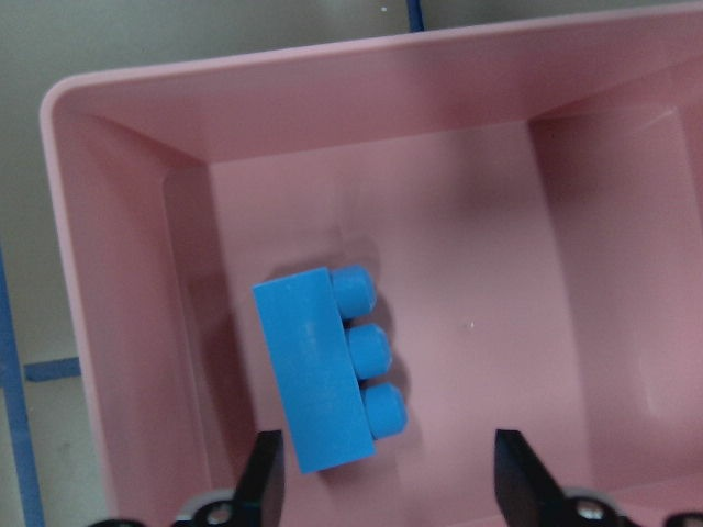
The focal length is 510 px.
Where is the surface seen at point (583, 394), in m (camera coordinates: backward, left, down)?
(-0.290, -0.131, 0.073)

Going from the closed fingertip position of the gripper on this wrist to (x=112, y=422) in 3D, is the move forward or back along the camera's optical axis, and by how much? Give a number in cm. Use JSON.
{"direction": "forward", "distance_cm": 2.1}

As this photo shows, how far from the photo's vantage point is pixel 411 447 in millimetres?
282

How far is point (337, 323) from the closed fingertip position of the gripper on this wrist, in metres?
0.095

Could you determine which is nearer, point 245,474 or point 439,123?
point 245,474

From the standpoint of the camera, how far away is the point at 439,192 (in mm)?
287

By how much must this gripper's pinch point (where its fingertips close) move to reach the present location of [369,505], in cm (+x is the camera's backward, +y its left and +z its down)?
(-11.9, 0.4, 7.4)

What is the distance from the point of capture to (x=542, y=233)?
0.291m

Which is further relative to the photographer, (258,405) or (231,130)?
(258,405)

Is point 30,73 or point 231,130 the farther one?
point 30,73

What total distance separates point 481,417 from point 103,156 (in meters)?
0.230

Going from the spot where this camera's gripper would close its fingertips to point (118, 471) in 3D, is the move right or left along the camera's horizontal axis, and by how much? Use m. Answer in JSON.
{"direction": "left", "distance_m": 0.095}

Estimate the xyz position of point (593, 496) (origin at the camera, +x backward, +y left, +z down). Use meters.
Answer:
(-0.122, -0.057, 0.055)

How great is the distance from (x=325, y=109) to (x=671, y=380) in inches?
9.76

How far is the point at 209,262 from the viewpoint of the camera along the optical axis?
0.906 feet

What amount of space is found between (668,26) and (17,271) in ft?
1.092

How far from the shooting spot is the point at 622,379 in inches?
11.49

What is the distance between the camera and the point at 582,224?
29.3 cm

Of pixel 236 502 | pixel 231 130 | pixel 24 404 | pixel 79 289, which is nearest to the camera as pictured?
pixel 236 502

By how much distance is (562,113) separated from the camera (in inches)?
11.58

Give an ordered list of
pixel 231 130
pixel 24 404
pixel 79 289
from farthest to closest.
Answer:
pixel 24 404 > pixel 231 130 > pixel 79 289

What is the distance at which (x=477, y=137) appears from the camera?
0.955 feet

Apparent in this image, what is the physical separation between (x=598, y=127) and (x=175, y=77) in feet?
0.775

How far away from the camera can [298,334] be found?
9.73 inches

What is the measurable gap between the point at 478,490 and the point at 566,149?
200 mm

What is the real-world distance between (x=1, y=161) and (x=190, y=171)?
10.0 centimetres

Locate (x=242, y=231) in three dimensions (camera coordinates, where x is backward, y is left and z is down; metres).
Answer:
(-0.278, 0.061, -0.019)
